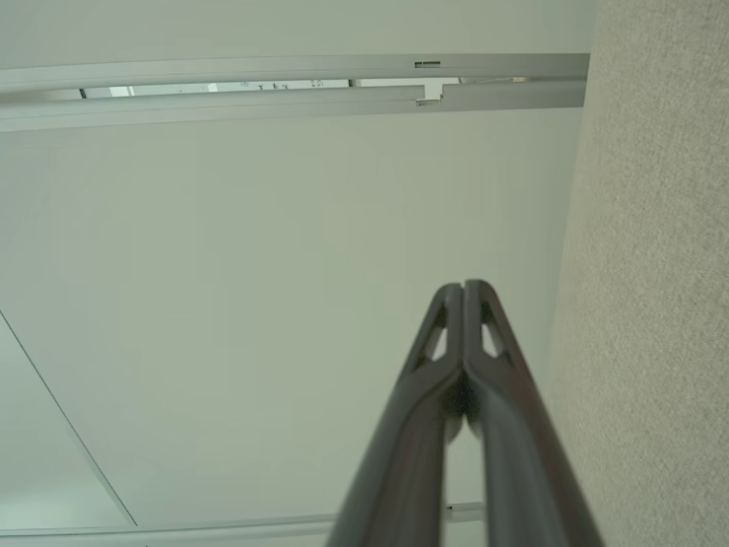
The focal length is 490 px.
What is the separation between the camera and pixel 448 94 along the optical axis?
26.26 inches

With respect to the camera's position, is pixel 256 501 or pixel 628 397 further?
pixel 256 501

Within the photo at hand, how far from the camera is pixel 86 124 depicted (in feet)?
2.390

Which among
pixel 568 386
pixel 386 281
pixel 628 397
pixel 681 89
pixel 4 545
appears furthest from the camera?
pixel 4 545

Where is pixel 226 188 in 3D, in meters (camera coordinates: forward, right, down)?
(0.767, -0.201, -0.127)

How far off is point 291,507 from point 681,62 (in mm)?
1223

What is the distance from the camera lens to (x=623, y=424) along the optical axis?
29.2 centimetres

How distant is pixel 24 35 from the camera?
0.685m

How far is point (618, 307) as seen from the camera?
292 millimetres

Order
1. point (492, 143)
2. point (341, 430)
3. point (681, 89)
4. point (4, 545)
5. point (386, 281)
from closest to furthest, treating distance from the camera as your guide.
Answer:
point (681, 89) → point (492, 143) → point (386, 281) → point (341, 430) → point (4, 545)

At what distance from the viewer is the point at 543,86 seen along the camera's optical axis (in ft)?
2.129

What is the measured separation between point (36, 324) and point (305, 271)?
476 millimetres

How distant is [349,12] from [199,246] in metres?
0.426

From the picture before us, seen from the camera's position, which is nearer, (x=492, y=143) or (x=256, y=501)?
(x=492, y=143)

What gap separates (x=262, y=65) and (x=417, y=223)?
1.034 feet

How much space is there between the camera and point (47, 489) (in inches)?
45.99

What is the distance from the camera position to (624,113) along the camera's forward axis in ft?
0.894

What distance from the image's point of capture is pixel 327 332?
90.8 cm

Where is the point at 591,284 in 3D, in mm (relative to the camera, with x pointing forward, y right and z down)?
(347, 173, 9)

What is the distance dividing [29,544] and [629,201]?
1.546 m

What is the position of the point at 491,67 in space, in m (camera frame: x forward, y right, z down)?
(0.646, 0.176, -0.286)

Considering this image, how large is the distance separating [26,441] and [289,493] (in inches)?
21.10

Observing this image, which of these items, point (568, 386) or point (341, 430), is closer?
point (568, 386)
